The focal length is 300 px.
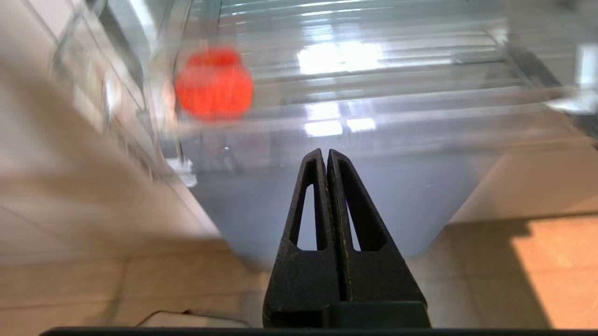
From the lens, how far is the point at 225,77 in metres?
0.302

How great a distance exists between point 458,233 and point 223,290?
88.6cm

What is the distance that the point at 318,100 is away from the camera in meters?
0.428

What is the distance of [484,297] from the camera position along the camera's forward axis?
96.4 centimetres

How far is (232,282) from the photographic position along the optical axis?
1118mm

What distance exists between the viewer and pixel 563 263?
0.996m

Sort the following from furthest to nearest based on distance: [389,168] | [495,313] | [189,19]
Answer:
[495,313]
[389,168]
[189,19]

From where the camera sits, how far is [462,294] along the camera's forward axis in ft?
3.195

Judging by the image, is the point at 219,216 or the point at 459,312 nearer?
the point at 219,216

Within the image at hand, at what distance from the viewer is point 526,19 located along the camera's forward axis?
0.373 metres

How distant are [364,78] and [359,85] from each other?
1.6 cm

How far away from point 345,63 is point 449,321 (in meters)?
0.896

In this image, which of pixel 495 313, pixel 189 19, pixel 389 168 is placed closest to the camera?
pixel 189 19

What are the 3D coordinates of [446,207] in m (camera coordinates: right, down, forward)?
(0.353, 0.095, 0.721)

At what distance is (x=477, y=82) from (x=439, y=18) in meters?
0.109

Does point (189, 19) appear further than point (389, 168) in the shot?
No

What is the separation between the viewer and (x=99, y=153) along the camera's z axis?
0.601m

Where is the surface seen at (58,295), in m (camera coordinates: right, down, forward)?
(-0.945, 0.507, 1.180)

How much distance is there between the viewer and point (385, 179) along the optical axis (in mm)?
599

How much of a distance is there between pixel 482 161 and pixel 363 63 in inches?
12.66

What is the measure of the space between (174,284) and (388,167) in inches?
38.69

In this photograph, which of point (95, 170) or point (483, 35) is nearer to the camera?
point (483, 35)

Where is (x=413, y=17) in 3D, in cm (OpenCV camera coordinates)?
(15.0, -19.6, 39.2)
